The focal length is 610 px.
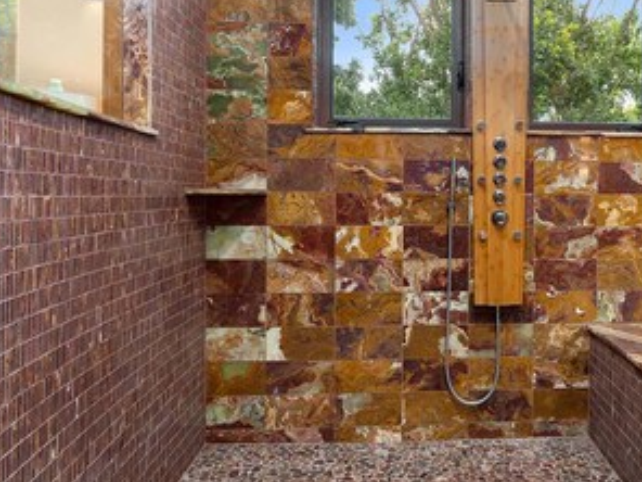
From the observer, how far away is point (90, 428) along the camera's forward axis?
5.52 ft

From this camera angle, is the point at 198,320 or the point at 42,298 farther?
the point at 198,320

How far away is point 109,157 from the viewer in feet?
5.69

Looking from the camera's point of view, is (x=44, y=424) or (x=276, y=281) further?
(x=276, y=281)

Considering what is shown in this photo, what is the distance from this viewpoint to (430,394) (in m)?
2.48

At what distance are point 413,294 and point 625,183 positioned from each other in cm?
98

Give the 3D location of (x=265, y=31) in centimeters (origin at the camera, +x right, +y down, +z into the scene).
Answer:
(-20, -83, 247)

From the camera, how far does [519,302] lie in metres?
2.32

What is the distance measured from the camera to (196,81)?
2406mm

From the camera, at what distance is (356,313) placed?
2509 millimetres

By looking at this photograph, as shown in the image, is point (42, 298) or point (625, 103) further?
point (625, 103)

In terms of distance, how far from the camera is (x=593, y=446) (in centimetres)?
230

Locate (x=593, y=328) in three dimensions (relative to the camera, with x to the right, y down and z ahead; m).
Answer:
(1.08, 0.36, 2.30)

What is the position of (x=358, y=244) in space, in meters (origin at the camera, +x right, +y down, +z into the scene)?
(0.17, 0.01, 2.48)

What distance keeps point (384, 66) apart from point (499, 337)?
1.22 meters

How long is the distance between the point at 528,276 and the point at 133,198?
1460mm

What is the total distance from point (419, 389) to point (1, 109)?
1.77m

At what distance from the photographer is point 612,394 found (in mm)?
2099

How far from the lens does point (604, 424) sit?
7.19 feet

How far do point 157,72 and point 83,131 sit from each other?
52cm

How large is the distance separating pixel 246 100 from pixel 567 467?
1.84 m
